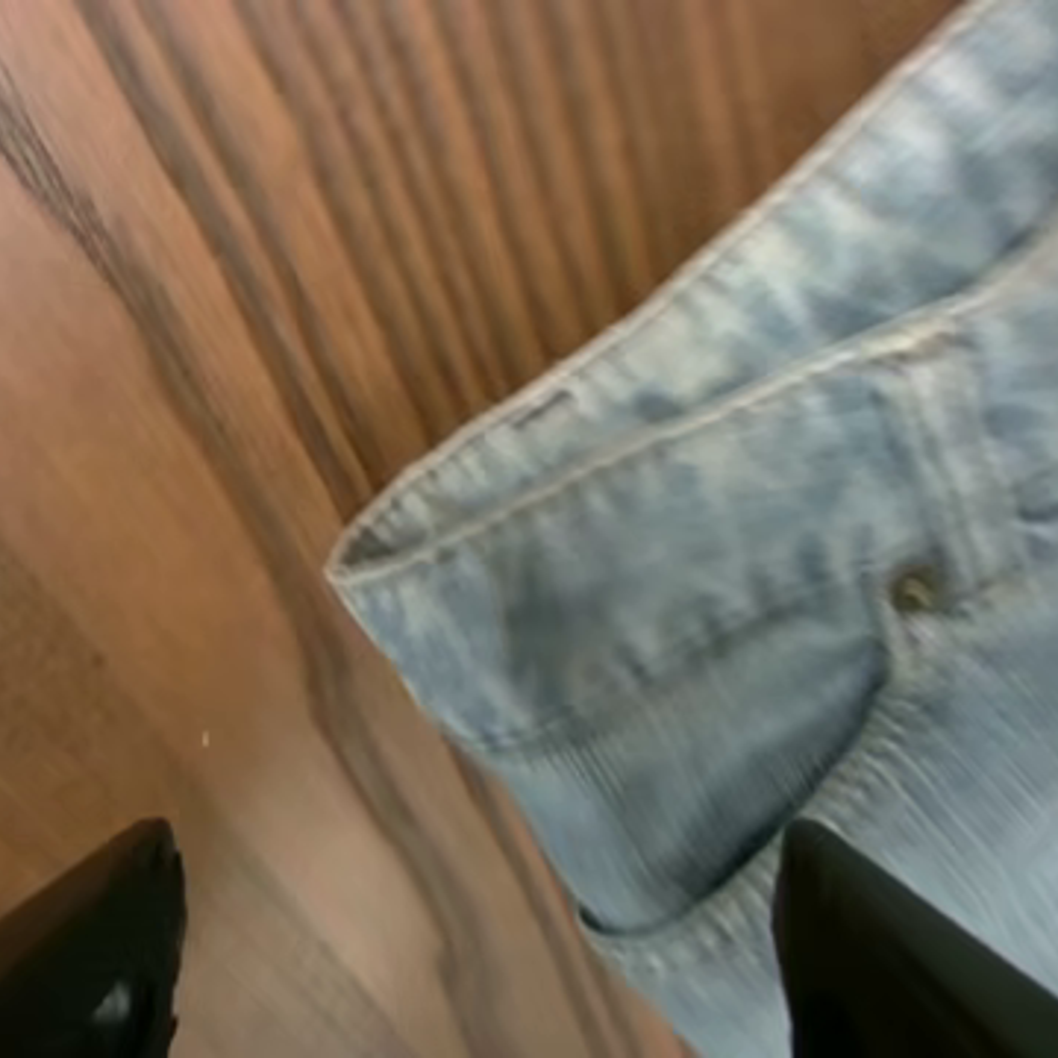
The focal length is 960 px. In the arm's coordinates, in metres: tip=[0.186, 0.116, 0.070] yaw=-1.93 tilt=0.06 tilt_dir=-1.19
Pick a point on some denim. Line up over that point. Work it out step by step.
Denim: at (1024, 368)
Where the gripper would land: (464, 553)
Offset right in the picture ≈ 0.095 m
Offset up in the picture ≈ 0.030 m
Picture right, in the arm's axes = (cos(yaw), sin(yaw)) = (cos(-1.93), sin(-1.93)) = (-0.352, -0.936)
Picture up, in the arm's axes = (-sin(yaw), cos(yaw)) = (0.936, -0.352)
Move = offset right · picture right + offset up · picture up = 0.095 · (-0.352, -0.936) + 0.030 · (0.936, -0.352) = (-0.005, -0.099) m
Target = tip + move = (0.186, 0.116) + (-0.005, -0.099) = (0.181, 0.017) m
Distance to move = √((-0.005)² + (-0.099)²) = 0.099 m
Lined up before moving (within 0.02 m)? 0.099 ≥ 0.02, so no
